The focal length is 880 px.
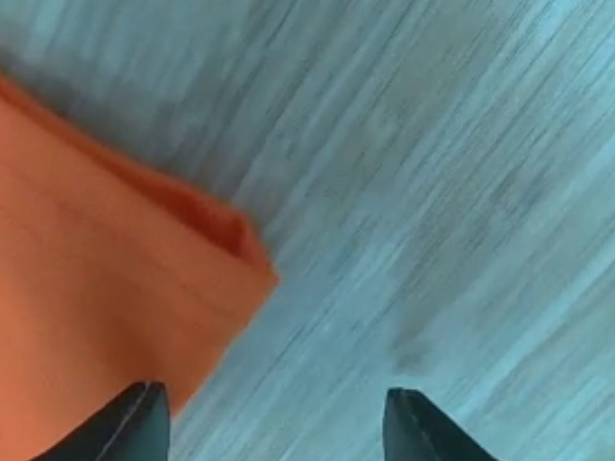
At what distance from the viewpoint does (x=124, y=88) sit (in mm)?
142

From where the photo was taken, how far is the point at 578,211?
0.140 m

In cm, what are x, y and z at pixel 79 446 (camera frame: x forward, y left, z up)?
(10.9, 2.9, -2.7)

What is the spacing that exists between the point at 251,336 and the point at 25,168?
0.161ft

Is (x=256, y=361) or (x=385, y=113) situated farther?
(x=256, y=361)

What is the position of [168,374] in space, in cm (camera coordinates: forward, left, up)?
(15.8, 2.5, -2.6)

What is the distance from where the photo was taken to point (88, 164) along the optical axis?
0.475 ft

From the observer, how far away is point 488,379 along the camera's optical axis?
0.157 metres

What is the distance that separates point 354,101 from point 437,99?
0.013m

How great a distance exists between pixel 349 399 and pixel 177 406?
3.2 centimetres

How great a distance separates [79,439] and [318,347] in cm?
5.7

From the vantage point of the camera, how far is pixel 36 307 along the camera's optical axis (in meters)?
0.158

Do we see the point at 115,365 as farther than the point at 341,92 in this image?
Yes

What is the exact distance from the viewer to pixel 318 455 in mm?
170

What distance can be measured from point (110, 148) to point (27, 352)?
0.045 metres

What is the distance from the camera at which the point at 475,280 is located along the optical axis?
148mm

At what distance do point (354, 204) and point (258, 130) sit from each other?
2.0cm

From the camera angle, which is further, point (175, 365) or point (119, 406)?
point (175, 365)

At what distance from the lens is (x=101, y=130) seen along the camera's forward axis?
145mm

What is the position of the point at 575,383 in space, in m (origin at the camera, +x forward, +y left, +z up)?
(0.155, -0.048, -0.027)

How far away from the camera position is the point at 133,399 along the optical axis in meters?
0.134
